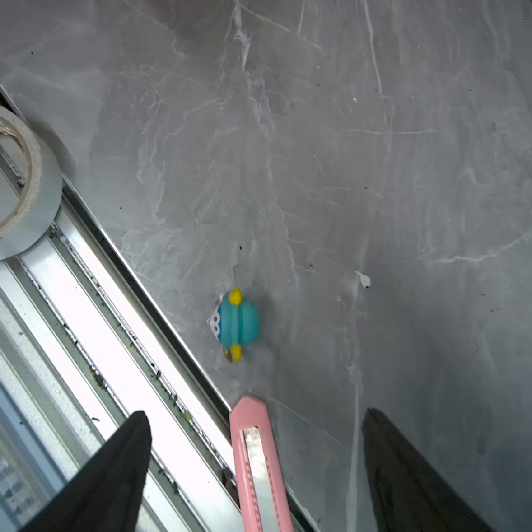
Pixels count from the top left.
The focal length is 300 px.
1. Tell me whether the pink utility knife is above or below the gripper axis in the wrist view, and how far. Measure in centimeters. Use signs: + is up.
-10.7
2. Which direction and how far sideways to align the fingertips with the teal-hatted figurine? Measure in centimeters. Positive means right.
-1.1
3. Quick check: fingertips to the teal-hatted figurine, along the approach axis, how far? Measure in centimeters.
6.6
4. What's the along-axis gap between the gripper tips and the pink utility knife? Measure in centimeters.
5.3
